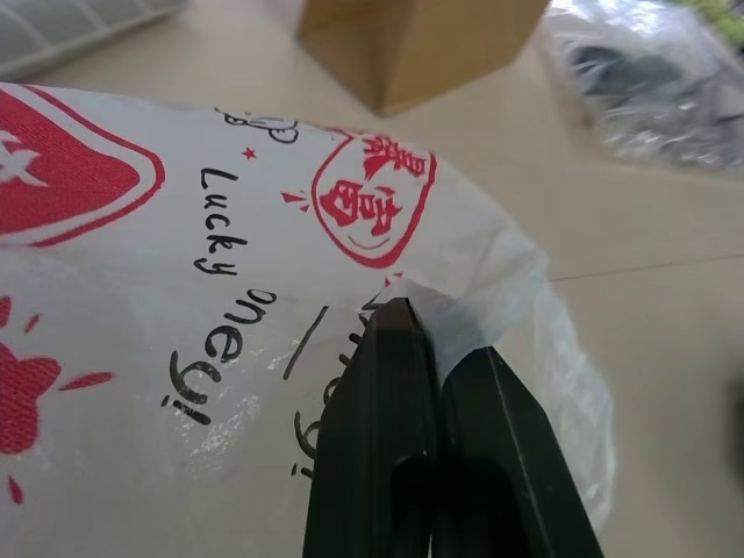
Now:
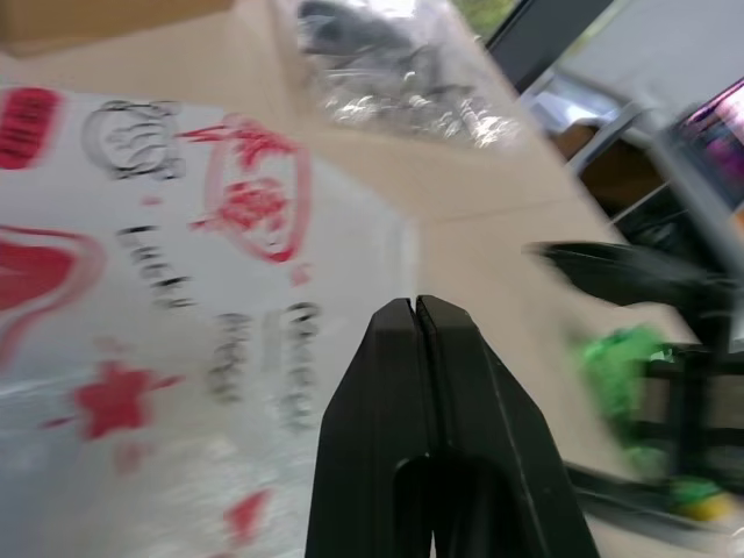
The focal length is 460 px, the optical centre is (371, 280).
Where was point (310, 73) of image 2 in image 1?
[591, 114]
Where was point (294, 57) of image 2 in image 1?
[575, 100]
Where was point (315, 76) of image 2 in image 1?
[596, 116]
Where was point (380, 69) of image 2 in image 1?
[658, 104]
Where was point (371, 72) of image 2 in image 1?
[649, 108]
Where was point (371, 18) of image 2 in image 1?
[646, 55]
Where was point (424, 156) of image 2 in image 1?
[708, 188]
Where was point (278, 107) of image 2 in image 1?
[562, 146]
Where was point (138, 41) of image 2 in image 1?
[449, 97]
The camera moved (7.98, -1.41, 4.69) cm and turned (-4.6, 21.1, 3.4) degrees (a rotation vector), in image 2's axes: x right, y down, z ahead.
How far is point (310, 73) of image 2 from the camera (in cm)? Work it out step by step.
Same point in image 1: (591, 114)
Lens distortion: small
Without the rotation = (591, 114) rotated by (4.6, -21.1, -3.4) degrees = (400, 81)
Shift in x = 400 - 310 = 90 px
Pixels from centre = 400 - 371 = 29 px
Depth = (focal length × move right - pixels from centre × move ahead) / shift = (460 × 7.98 - 29 × 4.69) / 90 = (3670.8 - 136.01) / 90 = 3534.79 / 90 = 39.3 cm
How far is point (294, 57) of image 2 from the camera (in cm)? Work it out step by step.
Same point in image 1: (575, 100)
Lens distortion: small
Without the rotation = (575, 100) rotated by (4.6, -21.1, -3.4) degrees = (386, 66)
Shift in x = 386 - 294 = 92 px
Pixels from centre = 386 - 371 = 15 px
Depth = (focal length × move right - pixels from centre × move ahead) / shift = (460 × 7.98 - 15 × 4.69) / 92 = (3670.8 - 70.35) / 92 = 3600.45 / 92 = 39.1 cm
